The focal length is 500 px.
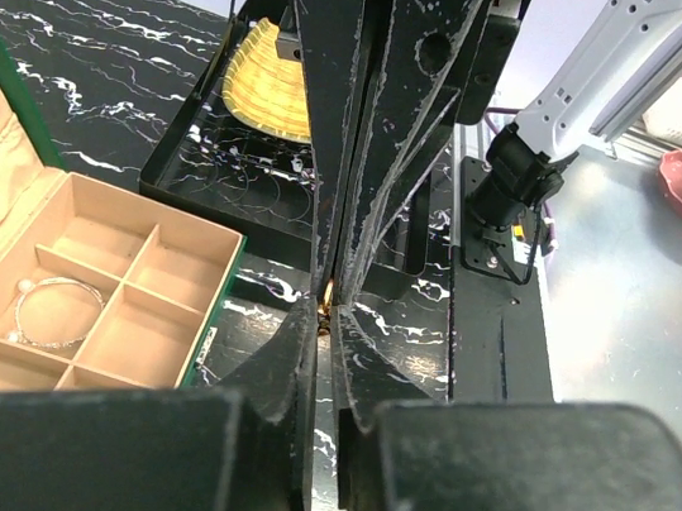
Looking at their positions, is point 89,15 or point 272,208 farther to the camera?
point 89,15

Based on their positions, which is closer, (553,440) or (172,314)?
(553,440)

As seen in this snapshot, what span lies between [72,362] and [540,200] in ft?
1.670

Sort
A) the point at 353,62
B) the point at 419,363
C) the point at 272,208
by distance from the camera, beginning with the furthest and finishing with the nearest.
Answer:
the point at 272,208 → the point at 419,363 → the point at 353,62

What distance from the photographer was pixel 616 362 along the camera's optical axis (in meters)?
0.590

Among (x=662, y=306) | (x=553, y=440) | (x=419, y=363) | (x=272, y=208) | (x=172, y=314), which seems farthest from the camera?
(x=662, y=306)

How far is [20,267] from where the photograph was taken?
0.404 meters

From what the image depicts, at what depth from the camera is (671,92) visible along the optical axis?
861 mm

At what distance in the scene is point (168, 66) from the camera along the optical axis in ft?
2.104

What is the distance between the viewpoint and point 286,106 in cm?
61.7

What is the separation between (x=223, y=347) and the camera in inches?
17.86

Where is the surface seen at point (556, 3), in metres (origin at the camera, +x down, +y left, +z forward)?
(-0.381, -0.325, 0.741)

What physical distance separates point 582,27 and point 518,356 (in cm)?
54.2

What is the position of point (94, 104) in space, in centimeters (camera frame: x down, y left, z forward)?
(-17.6, 28.8, 56.6)

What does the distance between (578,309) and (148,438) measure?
66.4 centimetres

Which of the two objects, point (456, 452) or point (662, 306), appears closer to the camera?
point (456, 452)

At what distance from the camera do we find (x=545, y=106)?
51.2cm

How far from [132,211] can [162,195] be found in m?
0.038

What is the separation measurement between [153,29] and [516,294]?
598 millimetres

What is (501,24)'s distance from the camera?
13.7 cm

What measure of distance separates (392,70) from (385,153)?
21 mm

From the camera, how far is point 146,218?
0.458 m

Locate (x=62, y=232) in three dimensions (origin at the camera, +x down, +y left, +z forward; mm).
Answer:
(-22, 262, 458)
